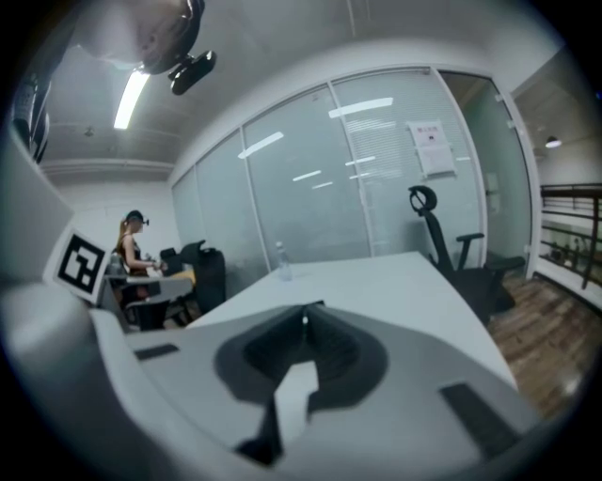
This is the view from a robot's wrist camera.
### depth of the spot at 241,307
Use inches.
23.4 inches

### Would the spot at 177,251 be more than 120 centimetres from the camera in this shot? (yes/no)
yes

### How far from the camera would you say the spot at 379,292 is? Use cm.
49.2 centimetres

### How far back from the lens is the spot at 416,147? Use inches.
32.9 inches

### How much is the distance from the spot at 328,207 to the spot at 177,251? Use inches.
124.6 inches

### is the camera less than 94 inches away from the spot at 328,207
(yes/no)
yes

